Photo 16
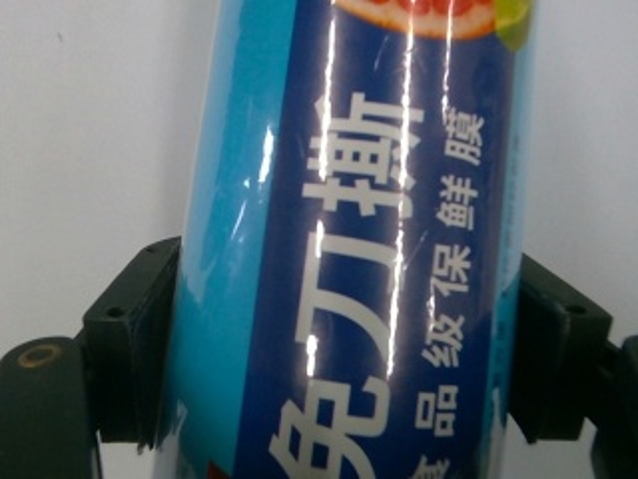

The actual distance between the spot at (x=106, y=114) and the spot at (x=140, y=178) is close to 0.8 in.
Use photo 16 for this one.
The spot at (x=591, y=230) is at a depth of 4.5 in.
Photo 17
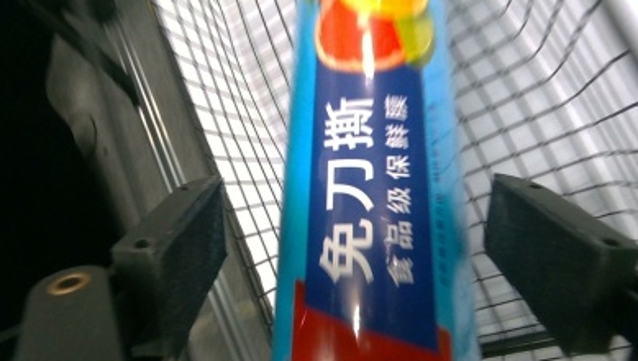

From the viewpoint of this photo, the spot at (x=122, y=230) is 59.2 in away.
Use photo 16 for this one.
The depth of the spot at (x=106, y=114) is 4.5 in.
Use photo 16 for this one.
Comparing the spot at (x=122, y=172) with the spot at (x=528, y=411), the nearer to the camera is the spot at (x=528, y=411).
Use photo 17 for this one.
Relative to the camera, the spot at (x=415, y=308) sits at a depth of 3.2 in.
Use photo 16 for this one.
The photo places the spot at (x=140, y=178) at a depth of 4.4 in.
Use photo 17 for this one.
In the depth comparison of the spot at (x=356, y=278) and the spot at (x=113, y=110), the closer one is the spot at (x=356, y=278).
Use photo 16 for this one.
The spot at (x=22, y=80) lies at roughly 4.5 in from the camera.
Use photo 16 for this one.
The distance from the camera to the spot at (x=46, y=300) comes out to 4.3 in.
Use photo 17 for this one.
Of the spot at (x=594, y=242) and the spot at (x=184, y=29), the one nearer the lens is the spot at (x=594, y=242).
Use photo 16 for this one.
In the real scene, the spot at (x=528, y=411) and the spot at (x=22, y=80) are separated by 5.8 in, point to point.
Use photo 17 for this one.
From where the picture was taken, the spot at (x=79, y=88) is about 63.1 in away.
